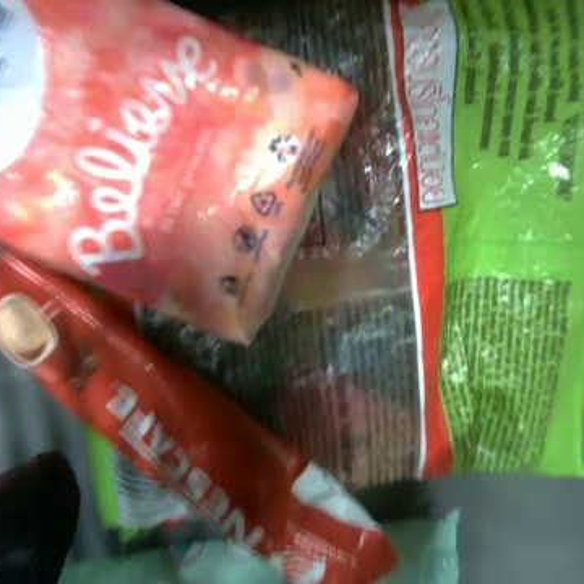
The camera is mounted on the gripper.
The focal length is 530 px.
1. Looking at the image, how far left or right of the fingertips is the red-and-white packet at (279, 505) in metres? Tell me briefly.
Looks like 0.013 m left.
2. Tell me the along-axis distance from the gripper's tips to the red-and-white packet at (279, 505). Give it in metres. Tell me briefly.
Something like 0.014 m.
